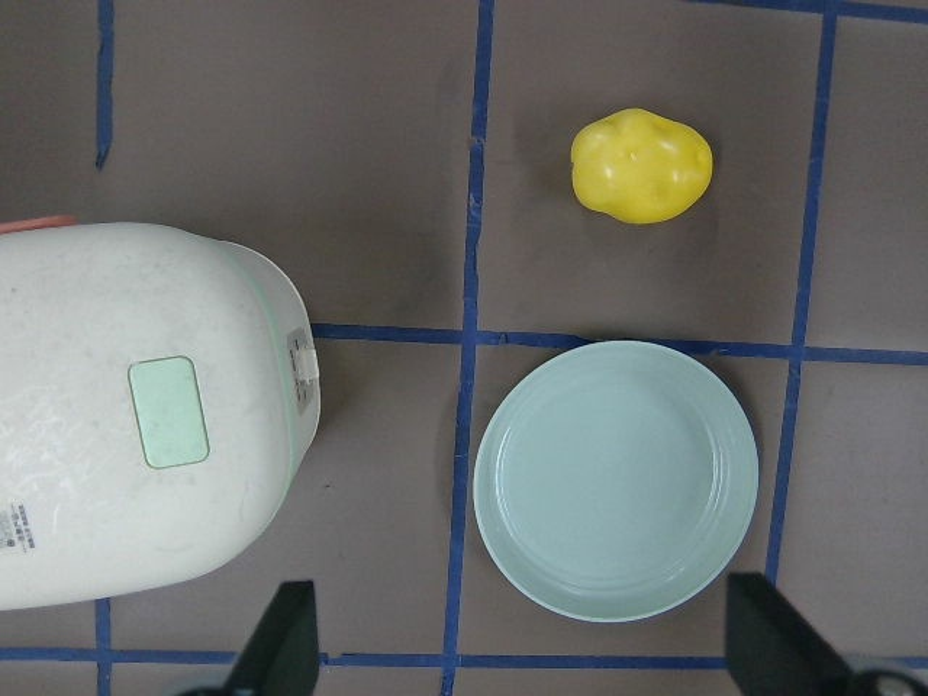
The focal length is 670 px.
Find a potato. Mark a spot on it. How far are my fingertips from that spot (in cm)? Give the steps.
Where the fingertips would meet: pixel (516, 590), depth ≈ 16.0 cm
Potato: pixel (641, 168), depth ≈ 41.8 cm
Ahead = object depth - fingertip depth = 41.8 - 16.0 = 25.8 cm
Right of the fingertips ≈ 9.6 cm
Down from the fingertips ≈ -16.9 cm
Total distance = √(ahead² + right² + down²) = √(25.8² + 9.6² + (-16.9)²) = 32.3 cm
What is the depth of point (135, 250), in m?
0.274
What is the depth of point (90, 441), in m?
0.274
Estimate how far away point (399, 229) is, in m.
0.460
